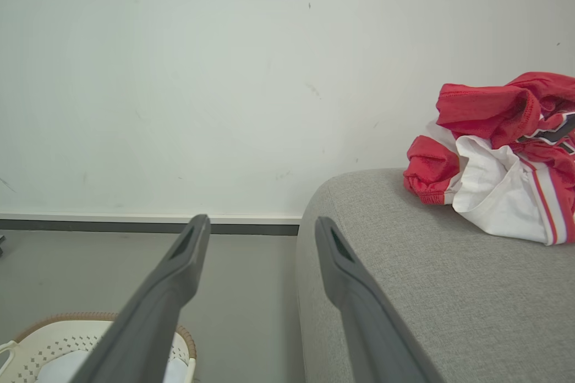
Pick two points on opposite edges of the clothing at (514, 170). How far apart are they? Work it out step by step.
Actual size ≈ 16.9 cm
Edge pixels: (509, 236), (522, 74)
Size in pixels = sqrt((522 - 509)^2 + (236 - 74)^2) = 163 px
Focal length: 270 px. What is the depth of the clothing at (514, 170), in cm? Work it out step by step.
Distance = focal length * actual size / size in pixels = 270 * 16.9 / 163 = 28.0 cm
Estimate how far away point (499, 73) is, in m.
0.575
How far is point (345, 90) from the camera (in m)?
0.617
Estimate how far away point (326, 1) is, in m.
0.526
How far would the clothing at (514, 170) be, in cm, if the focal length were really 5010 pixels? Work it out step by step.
Distance = focal length * actual size / size in pixels = 5010 * 16.9 / 163 = 519.4 cm
